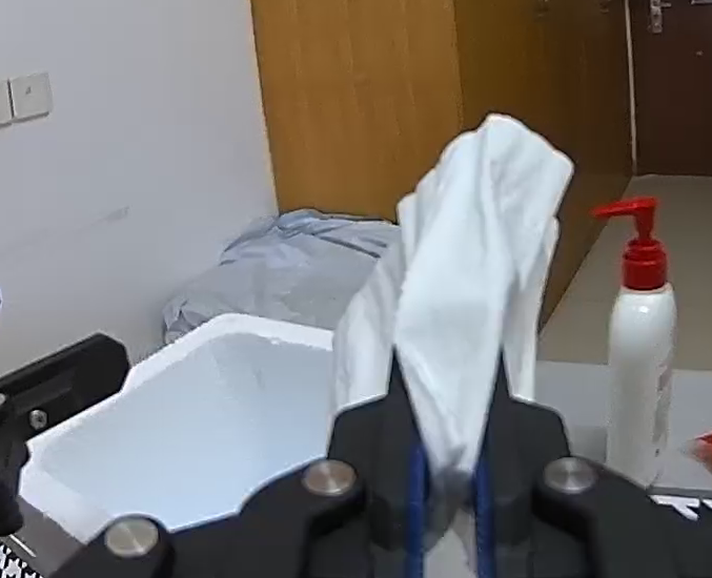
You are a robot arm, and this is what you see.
| the red-pump lotion bottle at pixel <639, 364> range from camera | 0.35m. |
| the white tissue at pixel <466, 290> range from camera | 0.11m. |
| range to the surface at <222, 535> | 0.08m. |
| the surface at <696, 245> z distance from camera | 2.52m. |
| the surface at <503, 330> depth (from camera) | 0.11m. |
